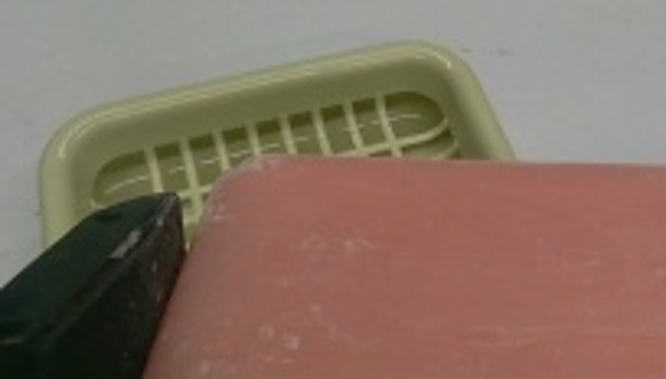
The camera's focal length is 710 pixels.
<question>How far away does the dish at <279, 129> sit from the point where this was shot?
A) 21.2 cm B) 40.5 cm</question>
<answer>A</answer>
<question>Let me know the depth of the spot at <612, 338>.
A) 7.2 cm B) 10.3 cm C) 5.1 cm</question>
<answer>A</answer>
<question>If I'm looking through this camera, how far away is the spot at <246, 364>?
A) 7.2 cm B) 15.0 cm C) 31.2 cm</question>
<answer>A</answer>
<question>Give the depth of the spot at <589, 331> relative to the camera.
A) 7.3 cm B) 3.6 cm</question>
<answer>A</answer>
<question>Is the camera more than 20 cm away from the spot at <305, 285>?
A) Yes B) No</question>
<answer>B</answer>
